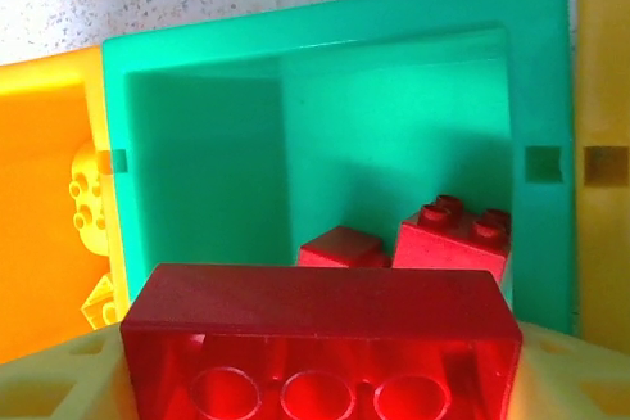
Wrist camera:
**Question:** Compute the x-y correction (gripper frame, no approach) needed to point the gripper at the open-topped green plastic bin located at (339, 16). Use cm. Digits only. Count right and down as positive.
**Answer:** 0.4, -5.3

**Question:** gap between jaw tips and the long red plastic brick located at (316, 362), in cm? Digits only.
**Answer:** 1.4

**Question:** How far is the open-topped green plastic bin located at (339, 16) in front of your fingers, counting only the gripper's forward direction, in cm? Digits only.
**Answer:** 4.0

